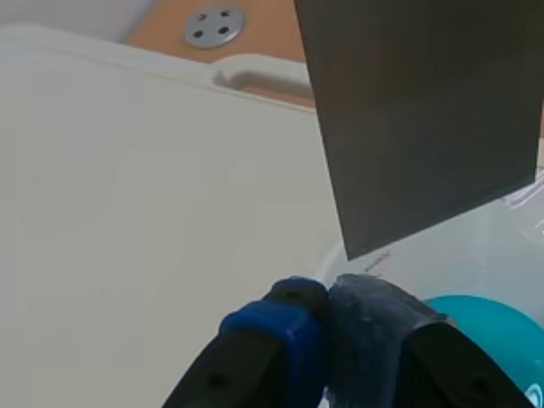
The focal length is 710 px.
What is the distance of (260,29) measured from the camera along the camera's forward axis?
849mm

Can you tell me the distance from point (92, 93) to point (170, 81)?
5.3cm

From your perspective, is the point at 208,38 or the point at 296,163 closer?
the point at 296,163

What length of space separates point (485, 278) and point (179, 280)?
0.152 m

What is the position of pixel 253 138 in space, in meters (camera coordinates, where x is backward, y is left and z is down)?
(-0.402, 0.011, -0.036)

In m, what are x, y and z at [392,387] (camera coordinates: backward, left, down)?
(-0.104, -0.018, 0.028)

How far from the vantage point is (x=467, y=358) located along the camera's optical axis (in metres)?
0.097

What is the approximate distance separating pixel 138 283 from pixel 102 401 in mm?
65

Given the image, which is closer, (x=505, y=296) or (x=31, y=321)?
(x=505, y=296)

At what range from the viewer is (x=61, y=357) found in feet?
1.106

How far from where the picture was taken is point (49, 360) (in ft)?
1.108

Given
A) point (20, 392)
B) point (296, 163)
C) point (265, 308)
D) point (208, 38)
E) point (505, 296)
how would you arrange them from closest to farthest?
1. point (265, 308)
2. point (505, 296)
3. point (20, 392)
4. point (296, 163)
5. point (208, 38)

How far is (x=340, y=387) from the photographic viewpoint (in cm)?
12.3

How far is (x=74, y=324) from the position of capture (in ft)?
1.142

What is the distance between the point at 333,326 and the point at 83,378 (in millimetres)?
235

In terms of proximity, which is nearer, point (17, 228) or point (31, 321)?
point (31, 321)

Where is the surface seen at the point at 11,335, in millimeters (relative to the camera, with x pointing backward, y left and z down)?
(-353, 133, 67)

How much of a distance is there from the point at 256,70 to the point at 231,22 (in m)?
0.437

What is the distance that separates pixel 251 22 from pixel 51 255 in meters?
0.545

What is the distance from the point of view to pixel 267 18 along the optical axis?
0.858 m

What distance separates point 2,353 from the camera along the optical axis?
1.136 ft

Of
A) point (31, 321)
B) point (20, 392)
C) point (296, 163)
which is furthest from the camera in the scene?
point (296, 163)

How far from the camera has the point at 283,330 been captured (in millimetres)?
107
